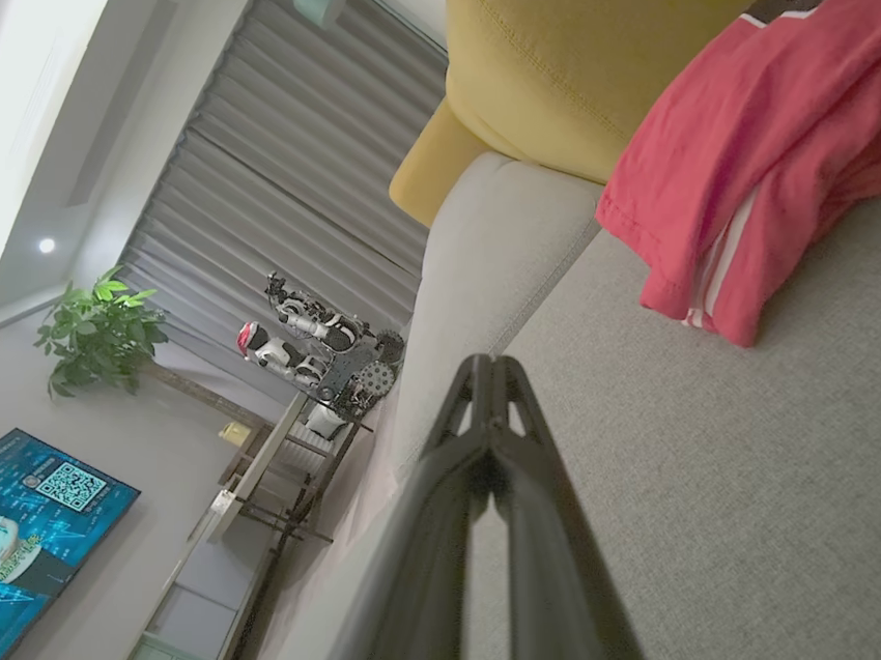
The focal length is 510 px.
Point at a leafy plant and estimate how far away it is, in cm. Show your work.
Pixel: (101, 335)
Endpoints: (86, 290), (116, 385)
Span in the image = sqrt((116 - 86)^2 + (385 - 290)^2) = 100 px
Actual span: about 62.0 cm
Depth = focal length * actual span / span in the image = 510 * 62.0 / 100 = 316.2 cm
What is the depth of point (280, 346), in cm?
374.6
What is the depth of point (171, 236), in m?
3.72
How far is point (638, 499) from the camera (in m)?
0.24
